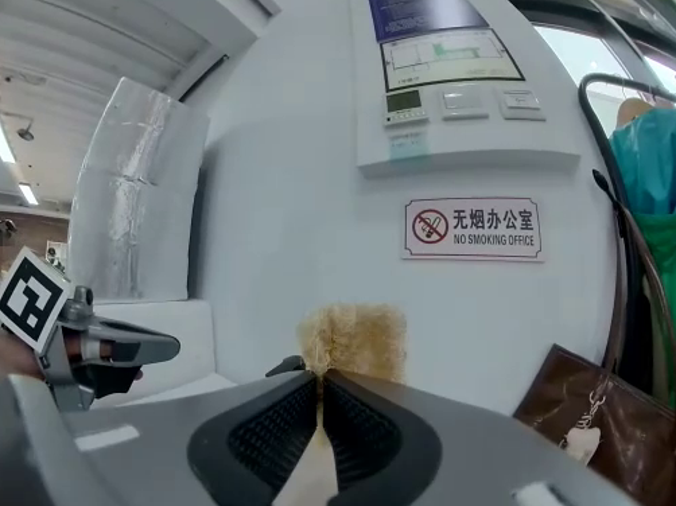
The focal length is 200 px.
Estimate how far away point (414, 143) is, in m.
0.315
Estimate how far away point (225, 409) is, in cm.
6.4
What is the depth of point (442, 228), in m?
0.331
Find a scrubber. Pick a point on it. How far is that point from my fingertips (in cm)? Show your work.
Where the fingertips would meet: pixel (311, 368), depth ≈ 10.7 cm
Scrubber: pixel (353, 337), depth ≈ 11.6 cm
Ahead = object depth - fingertip depth = 11.6 - 10.7 = 0.9 cm
Right of the fingertips ≈ 2.4 cm
Down from the fingertips ≈ -1.5 cm
Distance = √(ahead² + right² + down²) = √(0.9² + 2.4² + (-1.5)²) = 3.0 cm
